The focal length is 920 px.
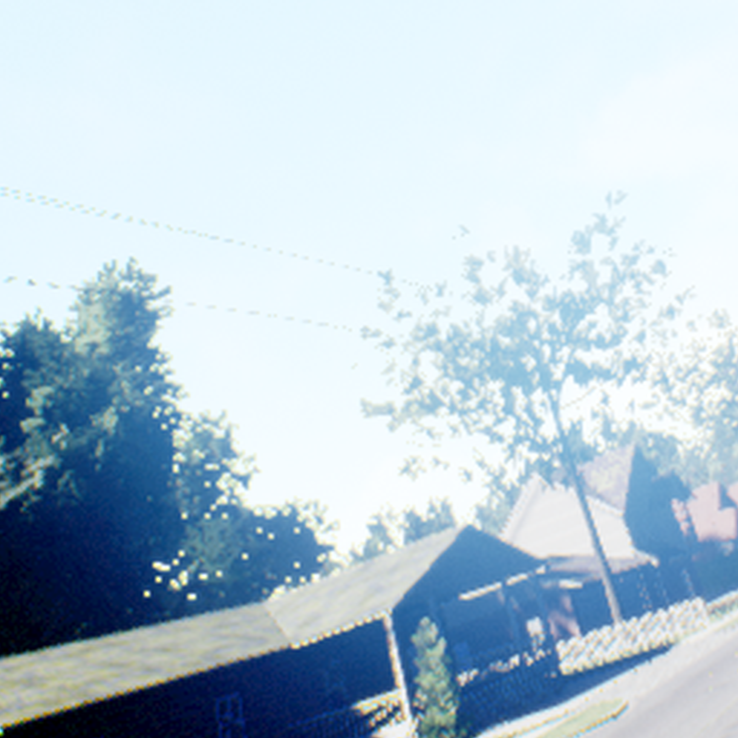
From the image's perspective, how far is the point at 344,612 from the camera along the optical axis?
35172 millimetres

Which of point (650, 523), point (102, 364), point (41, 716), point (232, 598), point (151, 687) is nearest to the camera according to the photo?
point (41, 716)

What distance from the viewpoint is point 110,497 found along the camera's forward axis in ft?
176

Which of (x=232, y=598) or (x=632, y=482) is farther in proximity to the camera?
(x=232, y=598)

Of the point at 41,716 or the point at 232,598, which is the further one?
the point at 232,598

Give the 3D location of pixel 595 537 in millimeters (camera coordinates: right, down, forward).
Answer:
(11369, 8103, 46173)

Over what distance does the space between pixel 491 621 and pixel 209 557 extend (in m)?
28.5

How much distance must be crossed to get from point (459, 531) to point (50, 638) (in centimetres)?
2643

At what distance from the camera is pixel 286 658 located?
120 feet

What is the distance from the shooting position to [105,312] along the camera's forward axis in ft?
178

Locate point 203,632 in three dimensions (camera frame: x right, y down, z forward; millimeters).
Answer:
(-5228, 8929, 37639)

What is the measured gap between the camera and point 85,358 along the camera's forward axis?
53.2m

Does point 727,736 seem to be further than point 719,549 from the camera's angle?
No

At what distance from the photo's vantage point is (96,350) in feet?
174

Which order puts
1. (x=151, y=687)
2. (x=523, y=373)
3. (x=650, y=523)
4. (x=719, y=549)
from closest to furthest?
(x=151, y=687) → (x=523, y=373) → (x=650, y=523) → (x=719, y=549)

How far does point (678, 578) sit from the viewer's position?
214 feet

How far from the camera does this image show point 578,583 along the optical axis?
52189mm

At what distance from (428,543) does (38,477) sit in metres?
20.5

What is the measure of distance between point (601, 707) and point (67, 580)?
31.0m

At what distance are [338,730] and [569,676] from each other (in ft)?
35.8

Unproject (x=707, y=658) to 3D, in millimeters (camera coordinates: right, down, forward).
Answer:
(10800, 8997, 29510)

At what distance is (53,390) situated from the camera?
53.1 meters

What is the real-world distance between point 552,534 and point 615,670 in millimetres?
27758
